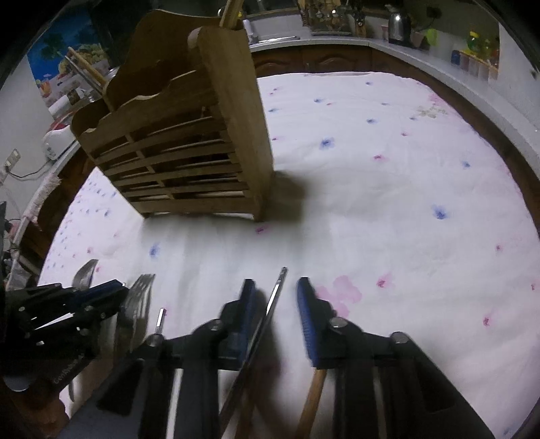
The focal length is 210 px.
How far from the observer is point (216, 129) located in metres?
0.095

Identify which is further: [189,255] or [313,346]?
[189,255]

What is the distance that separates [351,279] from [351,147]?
0.135 meters

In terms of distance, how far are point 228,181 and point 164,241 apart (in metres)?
0.086

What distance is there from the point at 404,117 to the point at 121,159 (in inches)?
12.75

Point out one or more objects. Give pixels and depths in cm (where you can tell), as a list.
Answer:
- kettle (398,24)
- wooden handle (312,398): 8.3 cm
- metal chopstick (270,310): 11.8 cm

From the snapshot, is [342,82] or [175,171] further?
[342,82]

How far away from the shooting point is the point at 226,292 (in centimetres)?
12.9

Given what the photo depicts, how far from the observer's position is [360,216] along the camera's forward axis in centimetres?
14.1

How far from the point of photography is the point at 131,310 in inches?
5.03

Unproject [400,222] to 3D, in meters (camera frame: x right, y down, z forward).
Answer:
(0.092, -0.006, 0.131)

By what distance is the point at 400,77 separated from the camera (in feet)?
0.897

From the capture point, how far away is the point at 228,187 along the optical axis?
0.133m

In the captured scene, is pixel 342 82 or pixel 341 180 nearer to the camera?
pixel 341 180

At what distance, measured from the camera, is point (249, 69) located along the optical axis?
10.6 cm

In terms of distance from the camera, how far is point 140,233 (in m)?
0.177

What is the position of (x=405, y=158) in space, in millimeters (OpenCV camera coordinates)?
(130, -71, 165)

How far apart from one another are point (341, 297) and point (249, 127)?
119mm
